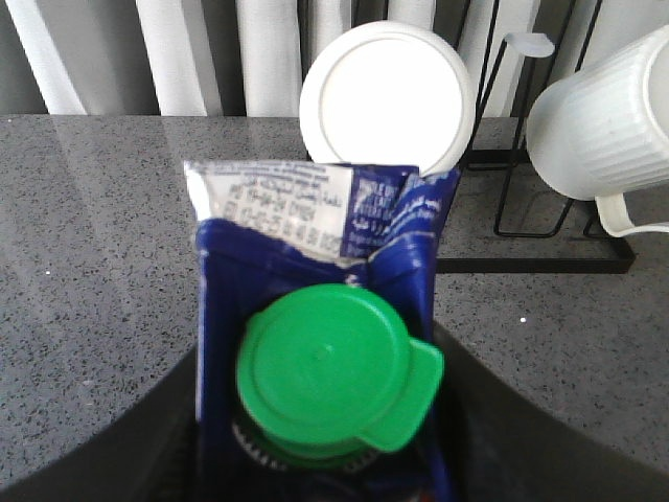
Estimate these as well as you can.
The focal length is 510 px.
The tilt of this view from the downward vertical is 44°.
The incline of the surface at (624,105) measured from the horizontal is 83°.
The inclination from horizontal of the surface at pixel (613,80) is 73°.
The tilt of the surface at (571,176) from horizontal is 65°.
